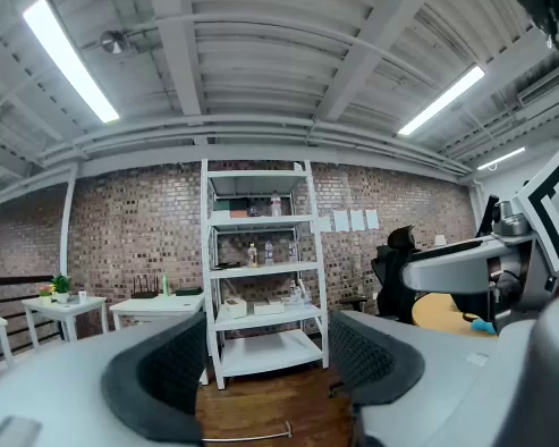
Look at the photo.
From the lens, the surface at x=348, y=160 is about 242.6 centimeters away.
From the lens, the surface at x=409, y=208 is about 264.1 centimeters away.
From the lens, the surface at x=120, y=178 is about 158.0 centimeters away.
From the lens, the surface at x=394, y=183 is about 264.2 centimeters away.
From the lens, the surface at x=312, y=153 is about 227.4 centimeters away.
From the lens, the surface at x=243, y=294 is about 173.0 centimeters away.
